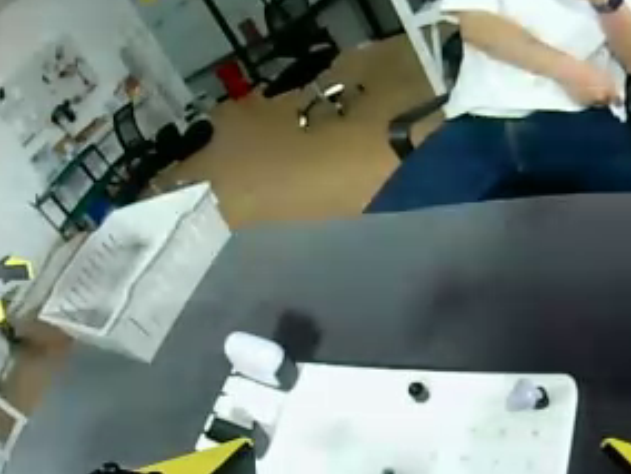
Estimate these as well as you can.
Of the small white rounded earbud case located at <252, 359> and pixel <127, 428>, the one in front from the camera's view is the small white rounded earbud case located at <252, 359>.
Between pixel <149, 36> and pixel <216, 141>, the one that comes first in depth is pixel <216, 141>.
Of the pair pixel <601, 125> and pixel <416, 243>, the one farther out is pixel <601, 125>.
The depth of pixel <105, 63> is 449 cm.
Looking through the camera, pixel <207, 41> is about 463 cm away.
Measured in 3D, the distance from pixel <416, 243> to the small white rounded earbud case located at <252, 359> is 18 cm.
